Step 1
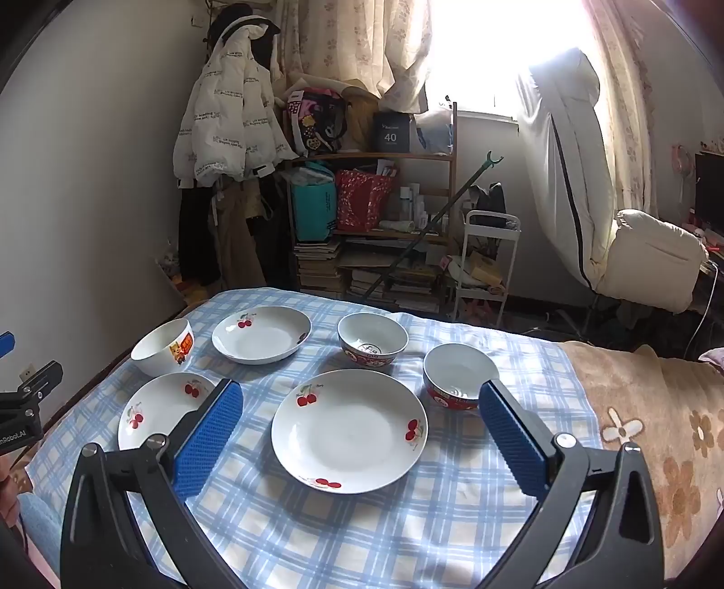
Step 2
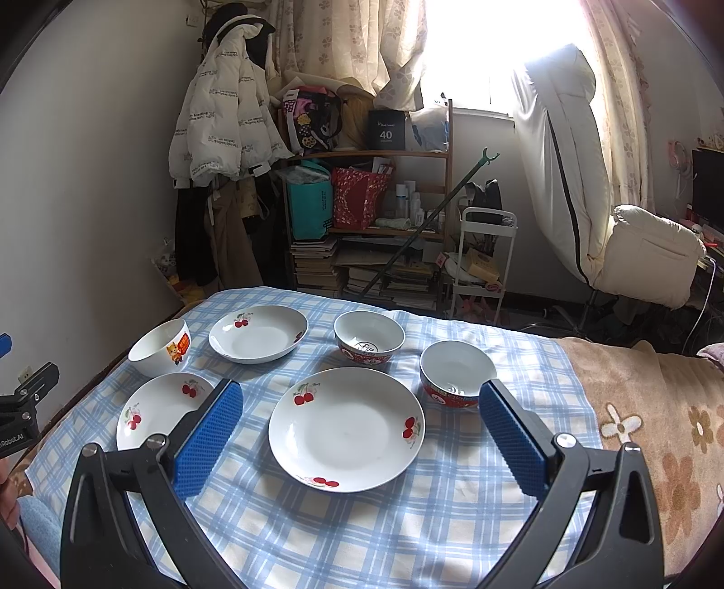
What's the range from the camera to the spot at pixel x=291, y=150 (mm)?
1013
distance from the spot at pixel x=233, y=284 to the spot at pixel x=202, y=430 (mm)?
1269
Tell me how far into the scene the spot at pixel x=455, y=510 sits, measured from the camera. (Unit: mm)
224
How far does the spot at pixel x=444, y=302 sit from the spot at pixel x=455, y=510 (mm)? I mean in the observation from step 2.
1048
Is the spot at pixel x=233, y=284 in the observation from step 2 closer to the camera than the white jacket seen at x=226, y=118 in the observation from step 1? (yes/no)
no
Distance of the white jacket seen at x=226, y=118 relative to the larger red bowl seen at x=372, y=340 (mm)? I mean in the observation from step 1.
871
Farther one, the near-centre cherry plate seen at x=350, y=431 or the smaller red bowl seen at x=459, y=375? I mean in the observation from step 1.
smaller red bowl
